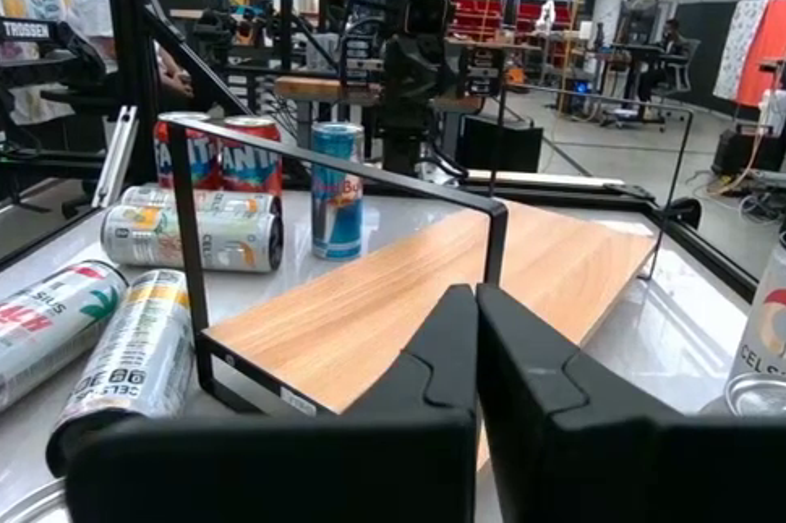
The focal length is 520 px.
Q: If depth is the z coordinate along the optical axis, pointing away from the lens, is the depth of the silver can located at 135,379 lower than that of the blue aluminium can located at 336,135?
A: yes
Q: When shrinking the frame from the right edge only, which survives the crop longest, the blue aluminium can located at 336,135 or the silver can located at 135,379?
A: the silver can
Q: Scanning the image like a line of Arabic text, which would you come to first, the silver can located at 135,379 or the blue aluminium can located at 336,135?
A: the blue aluminium can
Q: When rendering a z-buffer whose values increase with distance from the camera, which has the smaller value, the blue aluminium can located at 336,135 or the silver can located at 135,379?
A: the silver can
